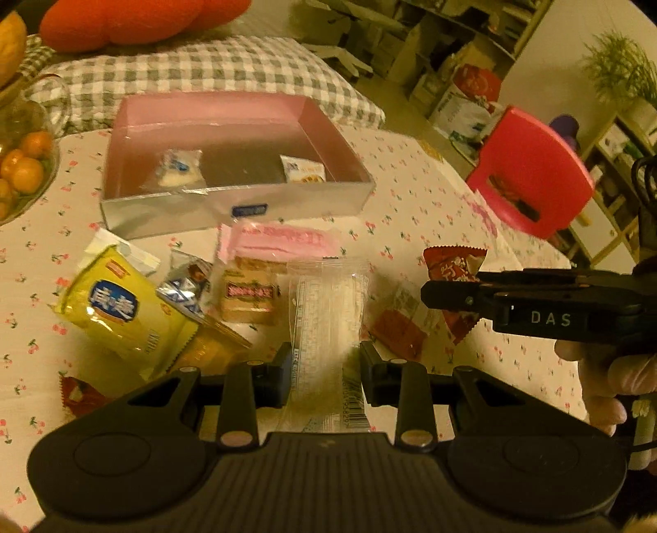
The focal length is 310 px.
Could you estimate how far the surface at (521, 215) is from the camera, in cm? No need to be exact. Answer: about 61 cm
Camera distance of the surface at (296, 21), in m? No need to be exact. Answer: about 1.57 m
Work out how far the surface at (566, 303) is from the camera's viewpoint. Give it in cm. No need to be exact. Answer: about 10 cm
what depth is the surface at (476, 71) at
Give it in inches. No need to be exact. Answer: about 48 in
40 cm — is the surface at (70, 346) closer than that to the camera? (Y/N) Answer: Y
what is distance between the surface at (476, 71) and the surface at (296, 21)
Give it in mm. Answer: about 1286 mm
